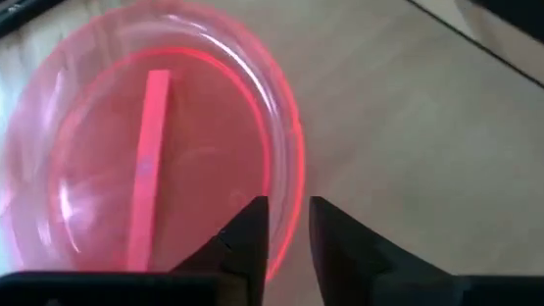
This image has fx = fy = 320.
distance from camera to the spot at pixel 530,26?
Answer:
249 millimeters
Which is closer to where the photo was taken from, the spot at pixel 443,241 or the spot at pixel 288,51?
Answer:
the spot at pixel 443,241
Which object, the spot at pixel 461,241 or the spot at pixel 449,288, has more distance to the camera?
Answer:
the spot at pixel 461,241
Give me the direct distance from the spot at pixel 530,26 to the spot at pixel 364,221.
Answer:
198 millimeters
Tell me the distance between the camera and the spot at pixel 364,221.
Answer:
261 millimeters
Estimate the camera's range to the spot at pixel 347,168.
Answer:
271 millimeters
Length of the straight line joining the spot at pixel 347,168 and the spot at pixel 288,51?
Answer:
124 millimeters
